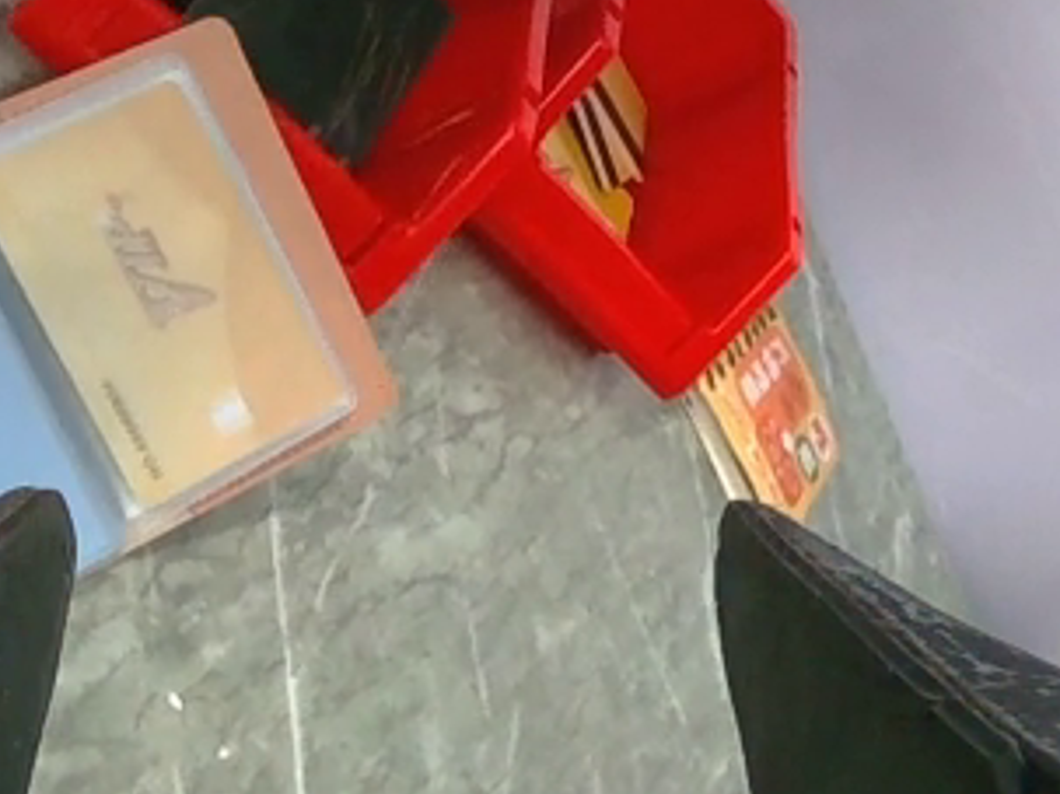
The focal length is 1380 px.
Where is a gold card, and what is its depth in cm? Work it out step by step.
Position in the image: (120, 218)
Edges: (66, 113), (251, 458)
Apparent size = sqrt((251 - 66)^2 + (458 - 113)^2) = 391 px
Real size: about 8.8 cm
Depth = focal length * real size / apparent size = 1380 * 8.8 / 391 = 31.1 cm
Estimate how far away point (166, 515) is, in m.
0.31
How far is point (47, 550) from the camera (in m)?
0.14
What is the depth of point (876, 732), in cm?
9.9
